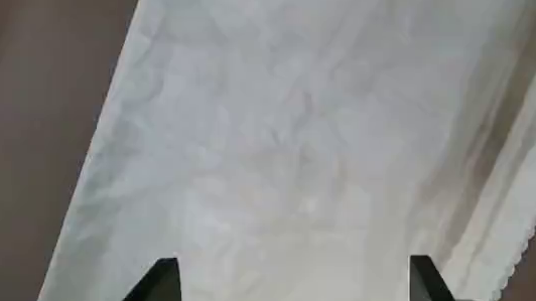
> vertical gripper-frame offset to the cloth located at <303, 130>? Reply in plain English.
The vertical component of the cloth located at <303, 130>'s offset from the gripper axis, in the wrist image, is 3.6 centimeters up.
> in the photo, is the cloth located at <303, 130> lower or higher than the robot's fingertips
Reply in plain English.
In the photo, the cloth located at <303, 130> appears higher than the robot's fingertips.
